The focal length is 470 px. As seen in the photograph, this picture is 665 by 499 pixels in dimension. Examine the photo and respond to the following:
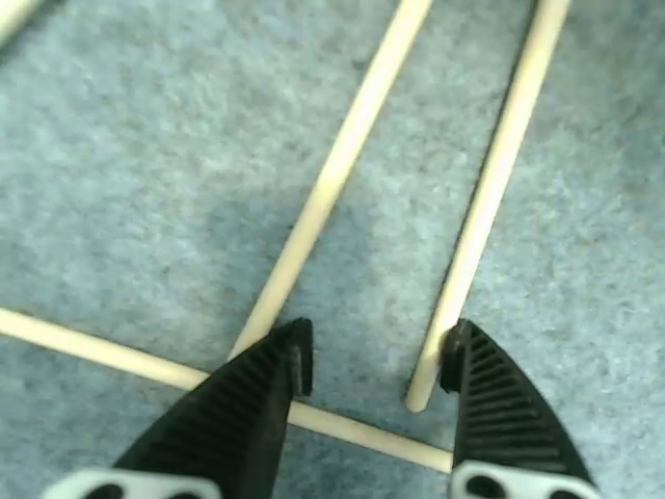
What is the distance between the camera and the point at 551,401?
0.471 ft

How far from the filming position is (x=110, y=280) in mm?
129

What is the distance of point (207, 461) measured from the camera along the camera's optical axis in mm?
83

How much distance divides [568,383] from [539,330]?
0.83 inches

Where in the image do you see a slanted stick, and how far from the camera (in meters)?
[333, 177], 0.119 meters

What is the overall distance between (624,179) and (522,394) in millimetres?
66

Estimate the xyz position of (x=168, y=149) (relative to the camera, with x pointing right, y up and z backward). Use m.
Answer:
(-0.044, 0.026, -0.117)

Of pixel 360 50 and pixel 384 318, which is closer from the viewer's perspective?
pixel 360 50

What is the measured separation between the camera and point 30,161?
11.8 cm

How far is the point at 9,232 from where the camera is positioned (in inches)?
4.87

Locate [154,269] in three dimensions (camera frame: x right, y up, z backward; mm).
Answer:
(-52, -5, -128)

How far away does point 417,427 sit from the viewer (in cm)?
14.7

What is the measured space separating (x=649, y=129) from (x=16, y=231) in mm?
165

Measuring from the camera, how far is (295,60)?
0.365 feet

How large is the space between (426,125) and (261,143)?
0.136 ft

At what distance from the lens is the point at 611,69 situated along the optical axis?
0.11 metres

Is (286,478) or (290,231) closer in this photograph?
(290,231)

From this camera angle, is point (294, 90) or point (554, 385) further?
point (554, 385)
